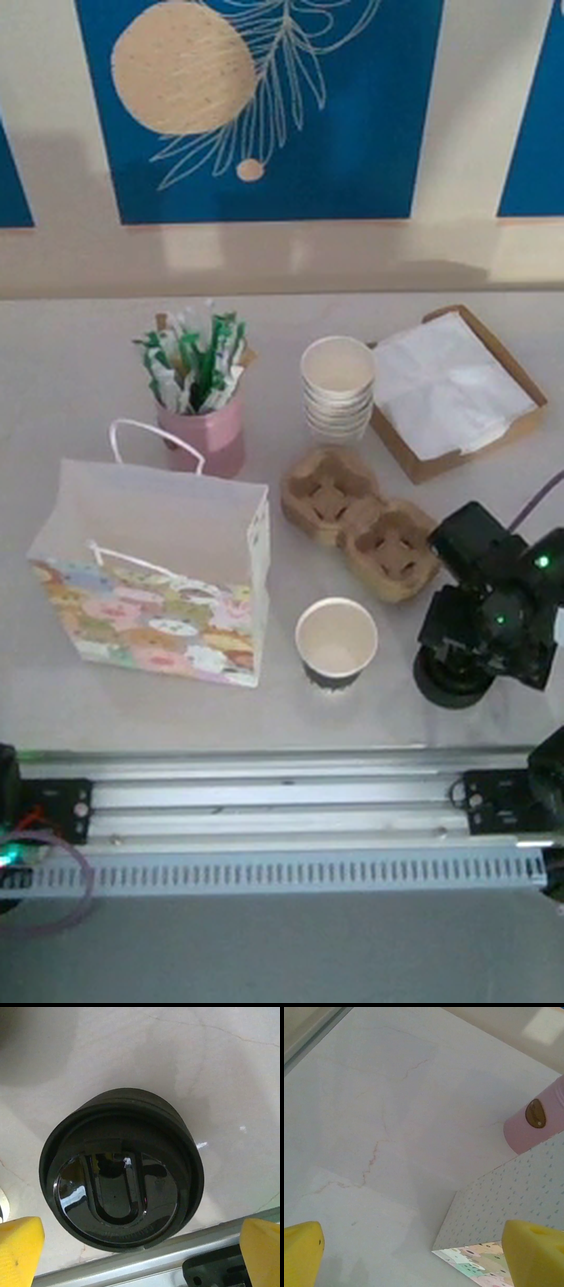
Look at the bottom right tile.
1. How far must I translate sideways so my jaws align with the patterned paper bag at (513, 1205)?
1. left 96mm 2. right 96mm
2
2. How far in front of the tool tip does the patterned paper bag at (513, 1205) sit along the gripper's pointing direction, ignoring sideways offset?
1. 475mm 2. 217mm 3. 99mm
3
